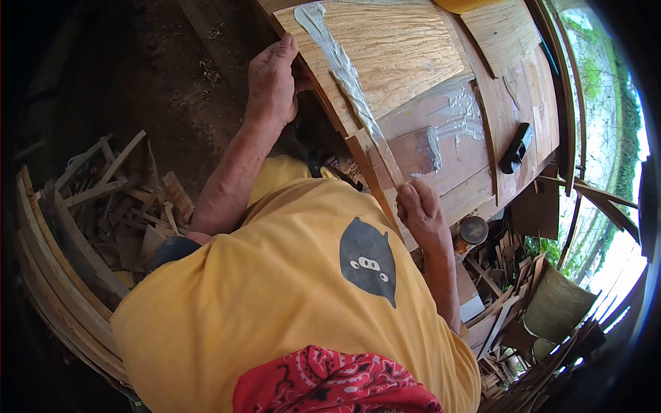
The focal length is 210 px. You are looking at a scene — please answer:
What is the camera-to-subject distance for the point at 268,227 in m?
0.228

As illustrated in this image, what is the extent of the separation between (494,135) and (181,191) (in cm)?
156.3

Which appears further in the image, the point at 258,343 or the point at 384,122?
the point at 384,122

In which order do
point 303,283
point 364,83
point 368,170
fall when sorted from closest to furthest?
point 303,283 → point 364,83 → point 368,170

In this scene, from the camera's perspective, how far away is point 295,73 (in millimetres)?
255

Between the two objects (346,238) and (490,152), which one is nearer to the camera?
(346,238)

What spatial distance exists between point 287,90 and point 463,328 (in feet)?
3.230

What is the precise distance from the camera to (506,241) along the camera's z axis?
1671 millimetres

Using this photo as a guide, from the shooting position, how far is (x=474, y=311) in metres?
1.613

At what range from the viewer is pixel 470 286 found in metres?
1.686

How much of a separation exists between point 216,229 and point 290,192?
0.436ft

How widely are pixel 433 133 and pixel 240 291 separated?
1.682 ft

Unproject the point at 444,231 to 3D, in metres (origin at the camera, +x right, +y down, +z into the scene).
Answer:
(0.172, 0.038, 0.289)

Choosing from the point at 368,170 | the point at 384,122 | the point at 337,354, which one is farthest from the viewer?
the point at 368,170

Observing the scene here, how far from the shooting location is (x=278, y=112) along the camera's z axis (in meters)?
0.228

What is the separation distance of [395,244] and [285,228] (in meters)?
0.148

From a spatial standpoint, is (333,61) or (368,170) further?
(368,170)

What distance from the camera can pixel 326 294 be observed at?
16.6cm

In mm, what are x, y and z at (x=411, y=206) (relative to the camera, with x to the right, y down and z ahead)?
(119, -2, 301)

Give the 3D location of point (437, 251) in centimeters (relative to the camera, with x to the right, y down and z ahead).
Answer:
(16.3, 6.8, 29.1)

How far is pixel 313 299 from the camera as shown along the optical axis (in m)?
0.156

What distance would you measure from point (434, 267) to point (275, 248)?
0.254 meters

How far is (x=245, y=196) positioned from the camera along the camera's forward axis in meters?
0.312
